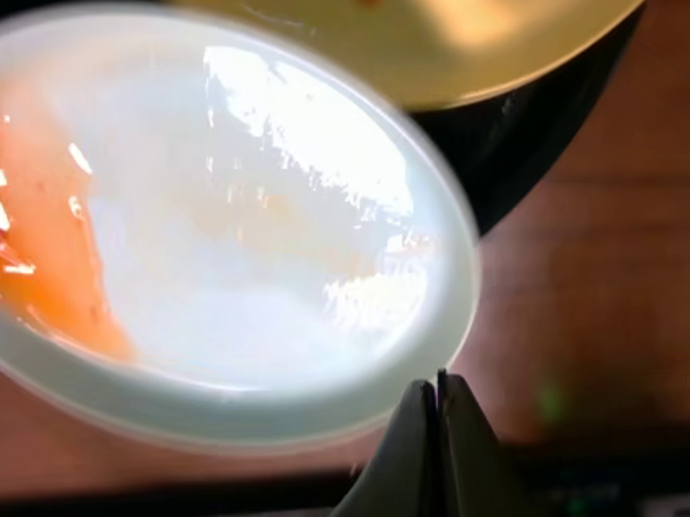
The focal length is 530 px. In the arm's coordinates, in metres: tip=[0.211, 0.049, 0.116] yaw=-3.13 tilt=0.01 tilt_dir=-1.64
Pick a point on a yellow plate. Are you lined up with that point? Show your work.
Yellow plate: at (489, 7)
Where the gripper would land: (423, 183)
Gap right in the image: about 0.022 m
Gap up in the image: about 0.066 m
Image right, in the arm's axes = (cos(yaw), sin(yaw)) = (cos(-3.13), sin(-3.13)) = (-1.000, -0.012)
Image up, in the arm's axes = (-sin(yaw), cos(yaw)) = (0.012, -1.000)
Move = gap right * image right + gap up * image up = 0.022 * (-1.000, -0.012) + 0.066 * (0.012, -1.000) = (-0.021, -0.066) m
Target = tip + move = (0.211, 0.049) + (-0.021, -0.066) = (0.190, -0.017) m
Length of the move = sqrt((-0.021)^2 + (-0.066)^2) = 0.069 m
Lined up (within 0.02 m)? 0.069 >= 0.02, so no
